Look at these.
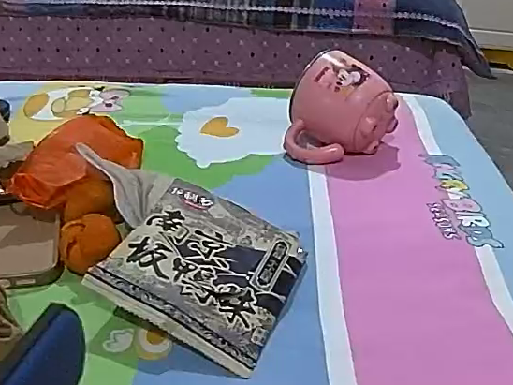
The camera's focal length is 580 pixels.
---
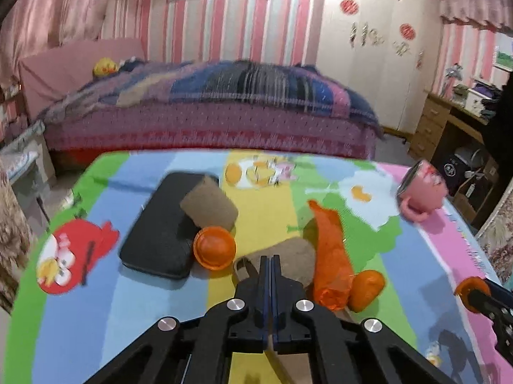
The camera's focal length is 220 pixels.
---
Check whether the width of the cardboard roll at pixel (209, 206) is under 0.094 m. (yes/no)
Yes.
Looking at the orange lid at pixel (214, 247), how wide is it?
The span of the orange lid at pixel (214, 247) from edge to edge is 0.041 m.
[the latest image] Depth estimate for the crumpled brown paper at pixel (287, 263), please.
The crumpled brown paper at pixel (287, 263) appears at a camera distance of 0.168 m.
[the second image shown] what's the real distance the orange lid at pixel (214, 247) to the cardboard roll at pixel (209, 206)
The vector from the orange lid at pixel (214, 247) to the cardboard roll at pixel (209, 206) has a length of 0.041 m.
